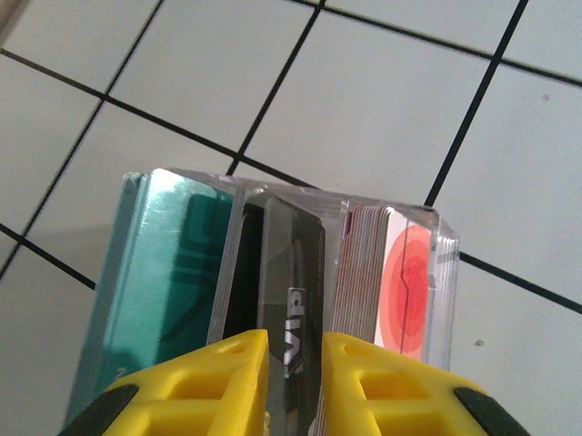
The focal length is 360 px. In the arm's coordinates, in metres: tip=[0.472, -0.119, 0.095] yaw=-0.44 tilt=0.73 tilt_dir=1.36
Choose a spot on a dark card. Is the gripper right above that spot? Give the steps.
Dark card: pixel (289, 263)
Going straight down, the gripper lands at: (310, 342)
Error right in the image ≈ -0.007 m
Error up in the image ≈ 0.026 m
Image right, in the arm's axes = (cos(yaw), sin(yaw)) = (cos(-0.44), sin(-0.44)) = (0.905, -0.426)
Image up, in the arm's axes = (-sin(yaw), cos(yaw)) = (0.426, 0.905)
Move = error right × image right + error up × image up = -0.007 × (0.905, -0.426) + 0.026 × (0.426, 0.905) = (0.005, 0.027) m
New position = tip + move = (0.472, -0.119) + (0.005, 0.027) = (0.477, -0.092) m
Length of the move = √(0.005² + 0.027²) = 0.027 m
Lined up (within 0.02 m)? 0.027 ≥ 0.02, so no
